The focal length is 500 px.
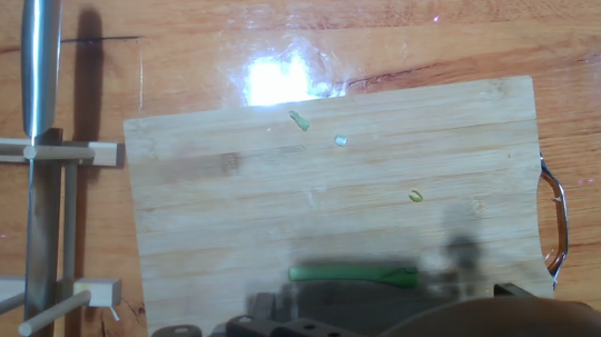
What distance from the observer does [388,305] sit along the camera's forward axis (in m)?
0.409

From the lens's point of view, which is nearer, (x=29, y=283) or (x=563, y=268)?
(x=29, y=283)

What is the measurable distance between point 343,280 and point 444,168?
12.3cm

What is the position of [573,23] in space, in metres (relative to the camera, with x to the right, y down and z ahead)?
(0.228, -0.121, 0.427)

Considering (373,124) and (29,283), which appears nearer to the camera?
(29,283)

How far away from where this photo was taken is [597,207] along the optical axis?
42.7cm

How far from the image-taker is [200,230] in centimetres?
40.9

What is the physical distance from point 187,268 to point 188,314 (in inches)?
1.48

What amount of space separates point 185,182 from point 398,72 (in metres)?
0.200

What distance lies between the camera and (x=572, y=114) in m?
0.427

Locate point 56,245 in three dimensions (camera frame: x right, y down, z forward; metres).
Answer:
(-0.182, 0.057, 0.374)

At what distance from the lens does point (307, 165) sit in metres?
0.409

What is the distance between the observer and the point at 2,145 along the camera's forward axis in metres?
0.339

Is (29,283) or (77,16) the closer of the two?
(29,283)

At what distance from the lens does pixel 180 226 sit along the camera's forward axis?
40.9cm

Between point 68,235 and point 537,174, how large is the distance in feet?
1.267

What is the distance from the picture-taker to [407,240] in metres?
0.409

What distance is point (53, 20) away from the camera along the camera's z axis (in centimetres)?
33.0

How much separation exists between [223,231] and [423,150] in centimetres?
17.6

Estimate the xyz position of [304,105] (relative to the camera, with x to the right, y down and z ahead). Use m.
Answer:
(0.003, -0.051, 0.409)

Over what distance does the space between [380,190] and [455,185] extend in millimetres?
61
